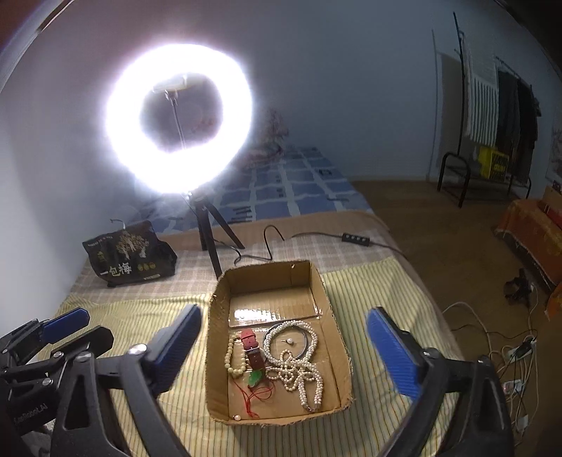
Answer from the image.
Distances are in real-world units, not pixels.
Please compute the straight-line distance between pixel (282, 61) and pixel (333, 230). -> About 1.392 meters.
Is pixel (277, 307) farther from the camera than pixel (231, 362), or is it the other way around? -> Pixel (277, 307).
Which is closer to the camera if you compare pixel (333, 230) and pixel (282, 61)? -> Pixel (333, 230).
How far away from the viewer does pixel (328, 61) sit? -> About 1.128 meters.
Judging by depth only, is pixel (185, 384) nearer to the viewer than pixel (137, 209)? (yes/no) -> Yes.
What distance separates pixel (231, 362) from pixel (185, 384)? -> About 0.087 meters.
